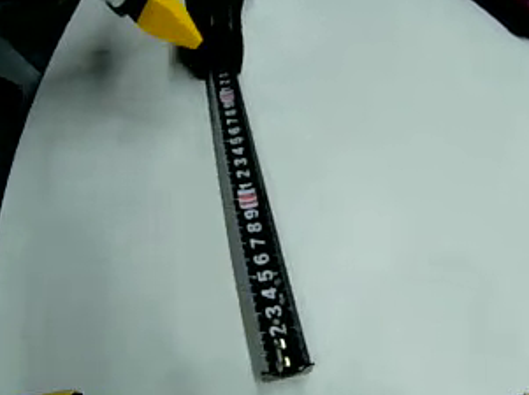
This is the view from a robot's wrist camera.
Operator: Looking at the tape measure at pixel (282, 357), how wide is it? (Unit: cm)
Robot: Roughly 2.4cm.
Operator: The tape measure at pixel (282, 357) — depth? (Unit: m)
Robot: Estimated at 0.165m.
